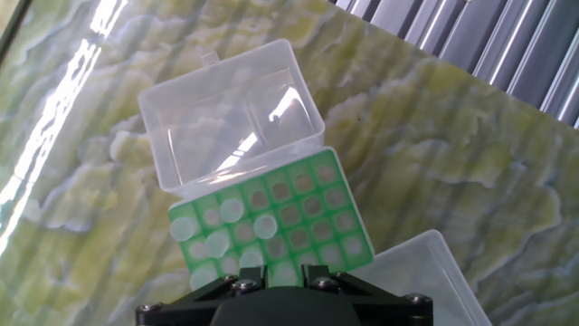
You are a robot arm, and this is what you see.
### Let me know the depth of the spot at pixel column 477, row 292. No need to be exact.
Approximately 41 centimetres

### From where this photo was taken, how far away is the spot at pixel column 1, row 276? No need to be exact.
Approximately 41 centimetres

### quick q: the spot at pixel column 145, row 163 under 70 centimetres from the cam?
Yes

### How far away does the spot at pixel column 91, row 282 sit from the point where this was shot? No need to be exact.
Approximately 41 centimetres

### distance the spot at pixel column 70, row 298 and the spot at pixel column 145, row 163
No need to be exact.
Approximately 15 centimetres

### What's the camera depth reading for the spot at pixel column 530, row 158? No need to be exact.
Approximately 42 centimetres

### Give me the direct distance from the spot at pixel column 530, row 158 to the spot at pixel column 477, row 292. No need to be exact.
Approximately 15 centimetres

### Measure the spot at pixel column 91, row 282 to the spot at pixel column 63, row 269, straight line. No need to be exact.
Approximately 3 centimetres

